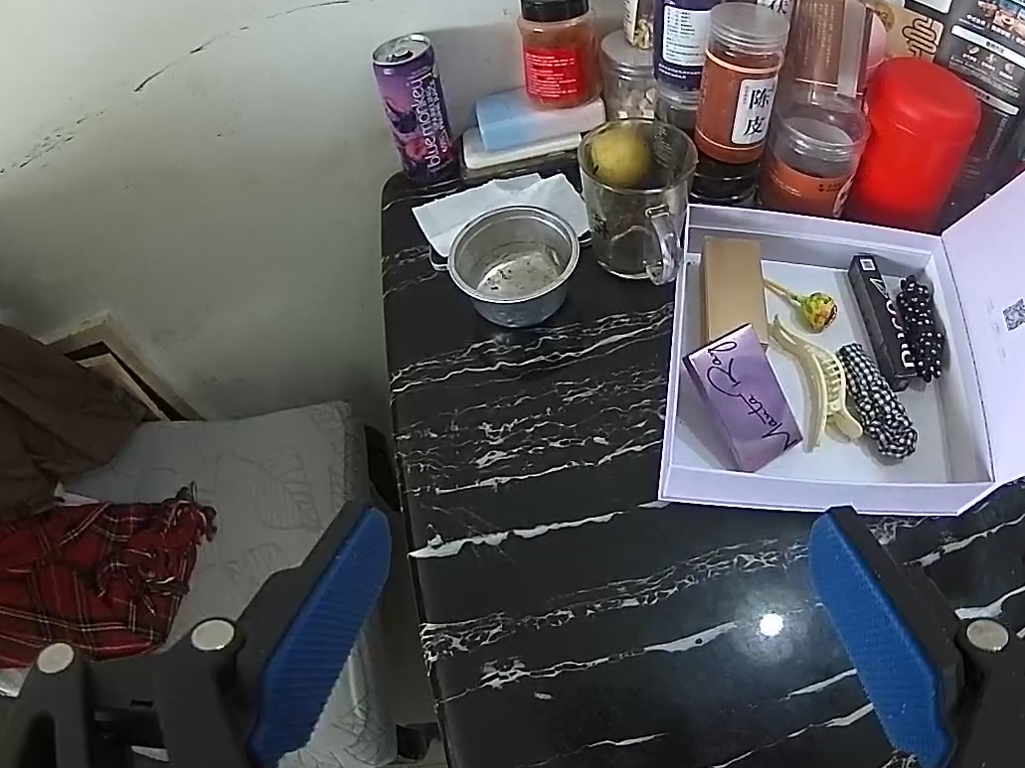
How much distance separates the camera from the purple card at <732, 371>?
roughly 39.4 centimeters
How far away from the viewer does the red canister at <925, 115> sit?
roughly 40.8 centimeters
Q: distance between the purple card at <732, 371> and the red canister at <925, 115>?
roughly 26.2 centimeters
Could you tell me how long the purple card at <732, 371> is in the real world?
roughly 8.8 centimeters
